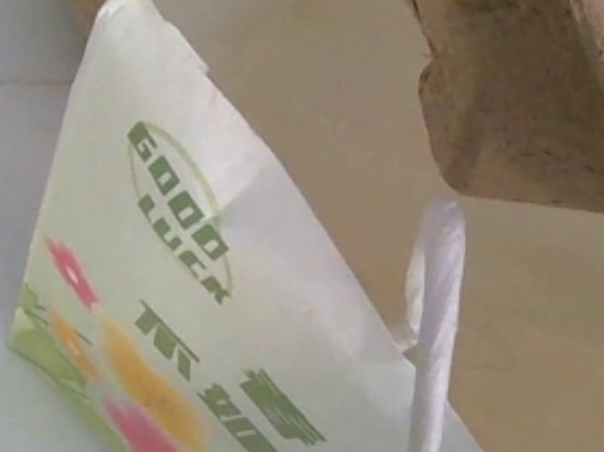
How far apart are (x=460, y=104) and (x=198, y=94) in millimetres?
42

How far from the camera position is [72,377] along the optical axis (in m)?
0.318

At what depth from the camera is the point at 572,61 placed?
3.80 inches

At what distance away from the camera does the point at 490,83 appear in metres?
0.111

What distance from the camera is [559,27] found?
0.306 feet

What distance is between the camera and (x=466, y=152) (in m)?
0.125

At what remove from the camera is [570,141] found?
0.106m

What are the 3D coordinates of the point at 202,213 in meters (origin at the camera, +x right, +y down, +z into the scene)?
(-0.017, -0.002, 0.148)

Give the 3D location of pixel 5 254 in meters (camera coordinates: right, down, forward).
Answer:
(-0.125, 0.012, 0.378)

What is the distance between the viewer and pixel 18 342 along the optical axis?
35.2cm

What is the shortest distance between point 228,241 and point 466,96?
0.166ft

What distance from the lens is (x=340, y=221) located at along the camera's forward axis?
0.434 metres
